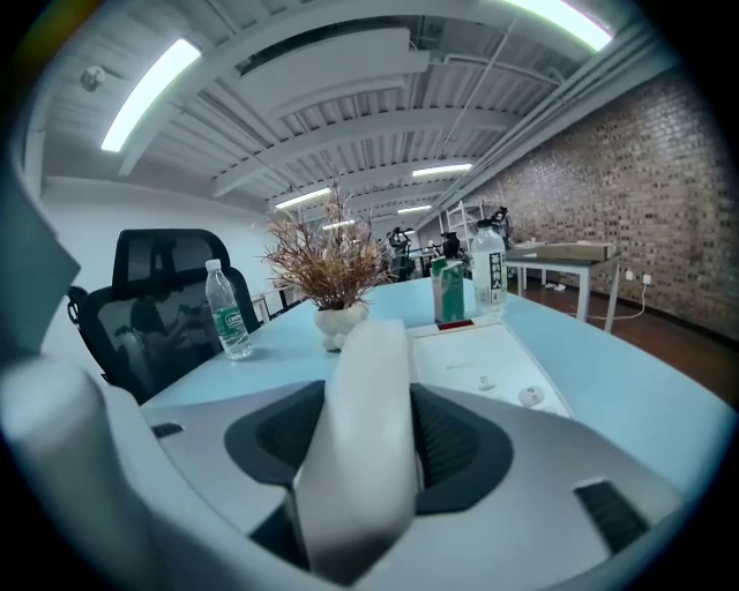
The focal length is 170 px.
- Along the camera's viewing axis, how much farther is point (446, 297) than point (402, 375)? Use a full sentence.
- The offset in depth of point (446, 297) relative to point (402, 375) is 18.9 cm.
- If I'm looking through this camera, how far away is the white handset at (367, 427)? Use a full sentence.
- The white handset at (367, 427) has a depth from the camera of 7.2 cm.
- What depth would a depth sensor at the camera report for point (491, 206)? Use a full sentence.
- In this image, the depth of point (491, 206) is roughly 334.3 cm.
- Is point (427, 216) or is point (315, 412) the farther one from the camera? Use a full sentence.
- In this photo, of point (427, 216) and point (315, 412), the more distant one is point (427, 216).
- What is the Euclidean distance between point (315, 412) and the white handset at (367, 427)? Use a full sentence.
- The actual distance between point (315, 412) and the white handset at (367, 427) is close to 2.9 cm.
- What is the true 3D distance from point (402, 375) to point (229, 164)? Use a full sentence.
- Point (229, 164) lies at a distance from point (402, 375) of about 367.9 cm.
